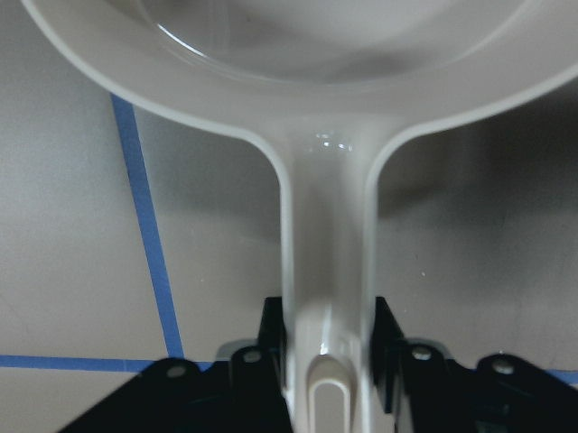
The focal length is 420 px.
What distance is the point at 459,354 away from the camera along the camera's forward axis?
22.8cm

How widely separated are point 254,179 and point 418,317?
0.112 metres

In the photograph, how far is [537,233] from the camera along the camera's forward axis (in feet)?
0.652

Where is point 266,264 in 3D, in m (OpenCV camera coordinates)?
(-0.015, 0.026, 0.219)

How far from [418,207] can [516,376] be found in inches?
4.31

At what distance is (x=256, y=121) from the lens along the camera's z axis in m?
0.155

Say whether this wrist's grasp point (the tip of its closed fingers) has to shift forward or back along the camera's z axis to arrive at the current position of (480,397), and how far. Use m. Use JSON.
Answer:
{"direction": "back", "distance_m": 0.059}

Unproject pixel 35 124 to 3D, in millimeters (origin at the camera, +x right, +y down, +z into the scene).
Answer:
(-126, -44, 203)

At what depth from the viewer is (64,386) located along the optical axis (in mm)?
267

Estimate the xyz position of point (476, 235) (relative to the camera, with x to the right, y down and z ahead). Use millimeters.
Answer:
(86, 10, 202)

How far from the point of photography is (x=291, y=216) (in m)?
0.153

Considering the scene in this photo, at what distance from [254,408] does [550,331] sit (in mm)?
196

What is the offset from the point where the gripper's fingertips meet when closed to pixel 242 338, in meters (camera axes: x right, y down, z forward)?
(-0.042, 0.031, 0.080)

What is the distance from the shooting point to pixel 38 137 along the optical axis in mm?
206

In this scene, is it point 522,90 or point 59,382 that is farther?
point 59,382

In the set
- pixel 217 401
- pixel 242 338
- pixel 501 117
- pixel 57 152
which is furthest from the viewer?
pixel 242 338

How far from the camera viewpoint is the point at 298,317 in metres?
0.157

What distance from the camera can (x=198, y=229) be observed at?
216 millimetres

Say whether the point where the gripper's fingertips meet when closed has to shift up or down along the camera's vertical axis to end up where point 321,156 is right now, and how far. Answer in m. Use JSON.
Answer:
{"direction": "up", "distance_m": 0.060}

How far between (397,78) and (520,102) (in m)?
0.056

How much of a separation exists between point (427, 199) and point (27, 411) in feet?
0.947

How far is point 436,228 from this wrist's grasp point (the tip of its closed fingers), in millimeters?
78

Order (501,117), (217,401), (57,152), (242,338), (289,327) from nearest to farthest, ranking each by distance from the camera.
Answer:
(217,401) → (289,327) → (501,117) → (57,152) → (242,338)

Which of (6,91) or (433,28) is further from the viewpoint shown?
(6,91)

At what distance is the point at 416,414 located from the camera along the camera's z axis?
0.261 feet

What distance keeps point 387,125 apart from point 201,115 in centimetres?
6.3

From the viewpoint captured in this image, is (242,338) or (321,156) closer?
(321,156)
